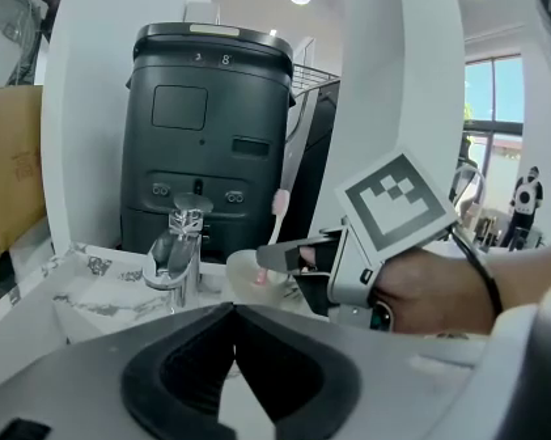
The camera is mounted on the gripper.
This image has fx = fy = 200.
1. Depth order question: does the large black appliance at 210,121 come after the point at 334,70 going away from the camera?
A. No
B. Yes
A
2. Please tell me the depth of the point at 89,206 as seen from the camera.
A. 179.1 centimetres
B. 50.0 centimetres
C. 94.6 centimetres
B
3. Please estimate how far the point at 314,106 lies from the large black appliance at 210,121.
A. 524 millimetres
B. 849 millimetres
A
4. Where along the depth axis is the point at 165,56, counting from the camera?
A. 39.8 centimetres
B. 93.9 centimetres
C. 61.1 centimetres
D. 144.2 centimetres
A
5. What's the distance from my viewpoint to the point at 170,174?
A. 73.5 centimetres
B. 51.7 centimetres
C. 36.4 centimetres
B
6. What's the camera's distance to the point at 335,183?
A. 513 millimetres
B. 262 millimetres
A
